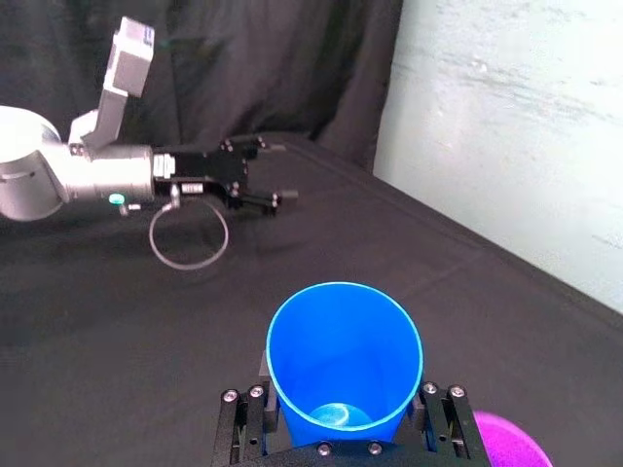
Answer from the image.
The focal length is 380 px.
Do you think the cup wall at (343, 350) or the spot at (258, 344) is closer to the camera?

the cup wall at (343, 350)

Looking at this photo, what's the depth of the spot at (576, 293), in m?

approximately 0.462 metres

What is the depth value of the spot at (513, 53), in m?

approximately 0.714 metres

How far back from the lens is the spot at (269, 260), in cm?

approximately 48.6 centimetres

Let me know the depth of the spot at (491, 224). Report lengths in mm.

approximately 848 millimetres

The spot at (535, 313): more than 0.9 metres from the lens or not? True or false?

false

